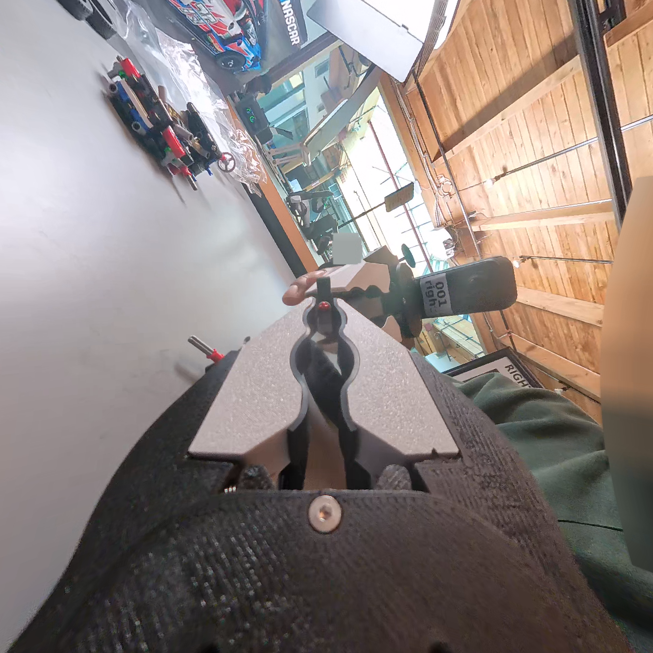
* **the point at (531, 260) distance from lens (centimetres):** 408.9
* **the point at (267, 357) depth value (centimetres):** 9.3
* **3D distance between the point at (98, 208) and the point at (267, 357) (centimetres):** 14.7
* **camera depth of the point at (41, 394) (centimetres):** 8.9
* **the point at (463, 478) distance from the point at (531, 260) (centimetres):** 514.0
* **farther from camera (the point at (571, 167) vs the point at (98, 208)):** point at (571, 167)
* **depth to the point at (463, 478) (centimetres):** 6.0
